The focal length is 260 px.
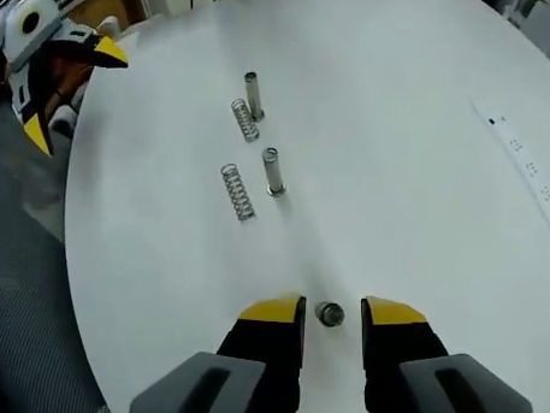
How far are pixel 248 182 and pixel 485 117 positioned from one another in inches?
13.00

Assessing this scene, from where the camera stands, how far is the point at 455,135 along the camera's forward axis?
0.24 meters

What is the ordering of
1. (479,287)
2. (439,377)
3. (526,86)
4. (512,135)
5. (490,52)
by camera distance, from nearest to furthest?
(439,377)
(479,287)
(512,135)
(526,86)
(490,52)

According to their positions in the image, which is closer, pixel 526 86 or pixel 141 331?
pixel 141 331

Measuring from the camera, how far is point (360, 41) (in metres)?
0.32

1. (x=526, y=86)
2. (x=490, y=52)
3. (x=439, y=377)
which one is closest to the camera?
(x=439, y=377)

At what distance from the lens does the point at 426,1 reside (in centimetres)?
39.6

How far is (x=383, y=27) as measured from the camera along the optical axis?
13.21 inches

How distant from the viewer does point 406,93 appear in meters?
0.27

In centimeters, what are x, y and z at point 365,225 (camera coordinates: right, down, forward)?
(7.9, 1.8, 21.5)

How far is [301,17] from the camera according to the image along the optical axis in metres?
0.35

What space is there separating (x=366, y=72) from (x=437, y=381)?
0.34m

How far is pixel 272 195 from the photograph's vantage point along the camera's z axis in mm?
233

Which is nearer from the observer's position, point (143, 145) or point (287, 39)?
point (143, 145)

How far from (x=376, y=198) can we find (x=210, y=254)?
160mm

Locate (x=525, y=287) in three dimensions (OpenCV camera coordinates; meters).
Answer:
(0.263, 0.099, 0.166)

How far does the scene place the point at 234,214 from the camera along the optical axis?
0.754 ft

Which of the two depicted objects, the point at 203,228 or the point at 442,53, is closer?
the point at 203,228

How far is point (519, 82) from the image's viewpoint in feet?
0.92

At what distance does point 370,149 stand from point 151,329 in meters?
0.28

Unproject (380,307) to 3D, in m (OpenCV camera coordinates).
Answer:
(0.040, 0.041, 0.090)

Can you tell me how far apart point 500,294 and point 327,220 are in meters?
0.20

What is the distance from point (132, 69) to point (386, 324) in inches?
18.53
